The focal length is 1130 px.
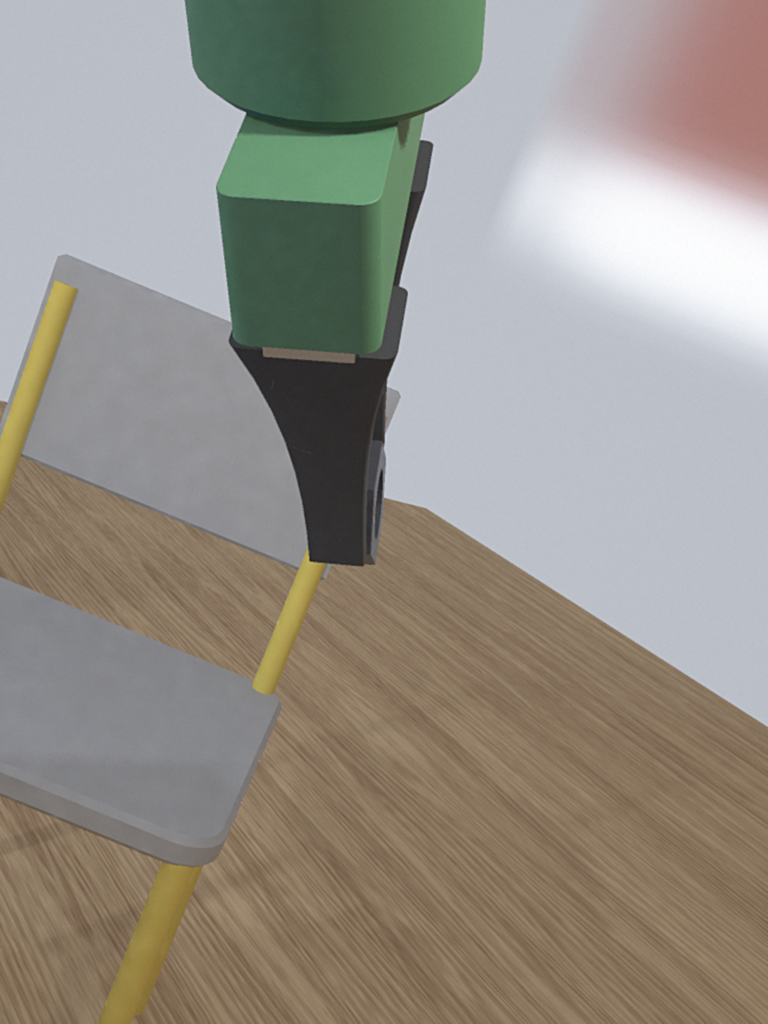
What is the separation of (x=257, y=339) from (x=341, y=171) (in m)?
0.036

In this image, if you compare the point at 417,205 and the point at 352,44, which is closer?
the point at 352,44

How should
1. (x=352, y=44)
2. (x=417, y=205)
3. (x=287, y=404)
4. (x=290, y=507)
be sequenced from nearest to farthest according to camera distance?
(x=352, y=44) → (x=287, y=404) → (x=417, y=205) → (x=290, y=507)

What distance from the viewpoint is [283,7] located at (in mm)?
193

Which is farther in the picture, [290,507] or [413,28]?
[290,507]

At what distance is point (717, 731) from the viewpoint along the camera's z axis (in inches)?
153.34

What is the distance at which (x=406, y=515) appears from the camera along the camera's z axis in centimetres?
545.5

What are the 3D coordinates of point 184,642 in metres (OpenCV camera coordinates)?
(-0.479, 0.313, 2.716)

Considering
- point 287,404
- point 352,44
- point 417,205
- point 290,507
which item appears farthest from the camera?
point 290,507

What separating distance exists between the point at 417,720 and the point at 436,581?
1.564m

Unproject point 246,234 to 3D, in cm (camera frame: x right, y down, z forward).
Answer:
(-2.4, -4.9, 20.0)

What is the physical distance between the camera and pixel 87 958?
1495mm

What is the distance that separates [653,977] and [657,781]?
43.63 inches

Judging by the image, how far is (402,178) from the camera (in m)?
0.234

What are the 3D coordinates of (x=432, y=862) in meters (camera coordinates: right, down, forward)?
(0.092, 0.663, 2.141)

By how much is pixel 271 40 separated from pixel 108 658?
1.132 metres

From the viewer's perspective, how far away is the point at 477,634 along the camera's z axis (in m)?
3.863

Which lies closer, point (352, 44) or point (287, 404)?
point (352, 44)

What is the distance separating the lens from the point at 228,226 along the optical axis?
7.86 inches

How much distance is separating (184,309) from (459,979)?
3.779ft

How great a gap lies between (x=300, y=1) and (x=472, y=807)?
7.843ft

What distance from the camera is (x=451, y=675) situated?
10.843ft

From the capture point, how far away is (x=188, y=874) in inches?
38.75
